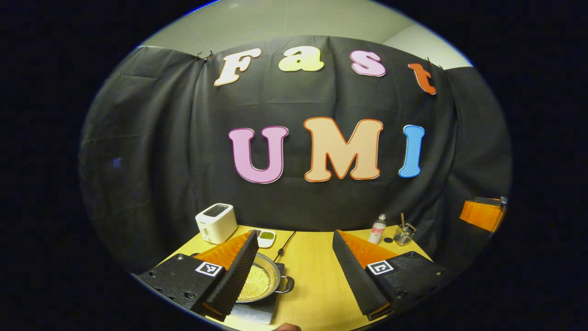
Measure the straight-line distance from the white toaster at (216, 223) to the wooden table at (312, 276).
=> About 460 millimeters
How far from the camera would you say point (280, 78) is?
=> About 587 millimeters
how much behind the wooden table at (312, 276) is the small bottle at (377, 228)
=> About 106 millimeters
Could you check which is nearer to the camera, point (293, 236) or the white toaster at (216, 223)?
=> The white toaster at (216, 223)
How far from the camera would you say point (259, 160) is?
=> About 660 millimeters
